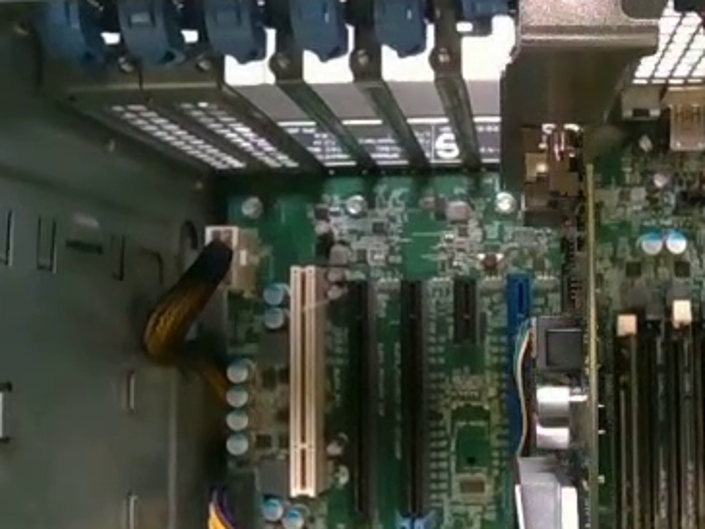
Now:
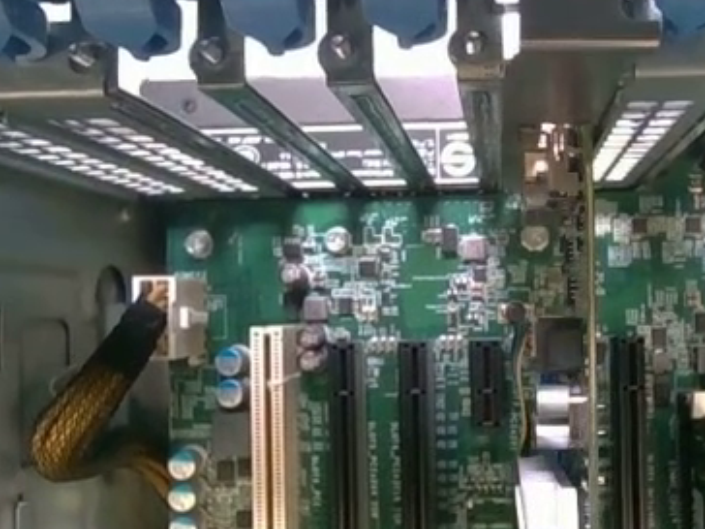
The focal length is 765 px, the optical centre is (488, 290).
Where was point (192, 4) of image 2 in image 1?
[272, 31]
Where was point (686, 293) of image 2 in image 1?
[619, 247]
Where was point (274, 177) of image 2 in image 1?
[311, 156]
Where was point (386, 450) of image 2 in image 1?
[390, 364]
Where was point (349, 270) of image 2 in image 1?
[364, 228]
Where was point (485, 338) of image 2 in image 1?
[465, 278]
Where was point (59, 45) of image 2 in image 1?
[191, 55]
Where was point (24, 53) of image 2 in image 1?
[170, 60]
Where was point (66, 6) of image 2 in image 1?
[195, 32]
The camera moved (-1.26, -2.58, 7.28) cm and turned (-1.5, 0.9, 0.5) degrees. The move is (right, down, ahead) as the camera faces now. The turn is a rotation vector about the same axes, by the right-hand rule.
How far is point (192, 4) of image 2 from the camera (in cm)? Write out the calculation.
In image 1: (272, 31)
Lens distortion: small
With the camera's turn undone = (272, 31) rotated by (1.5, -0.9, -0.5) degrees = (255, 9)
Shift in x = 255 - 192 = 63 px
Pixels from centre = 255 - 488 = -233 px
Depth = (focal length * move right - pixels from centre * move ahead) / shift = (765 * (-1.26) - (-233) * 7.28) / 63 = (-963.9 - (-1696.24)) / 63 = 732.34 / 63 = 11.6 cm
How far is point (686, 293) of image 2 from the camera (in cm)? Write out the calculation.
In image 1: (619, 247)
Lens distortion: small
With the camera's turn undone = (619, 247) rotated by (1.5, -0.9, -0.5) degrees = (606, 226)
Shift in x = 606 - 686 = -80 px
Pixels from centre = 606 - 488 = 118 px
Depth = (focal length * move right - pixels from centre * move ahead) / shift = (765 * (-1.26) - 118 * 7.28) / (-80) = (-963.9 - 859.04) / (-80) = -1822.94 / (-80) = 22.8 cm
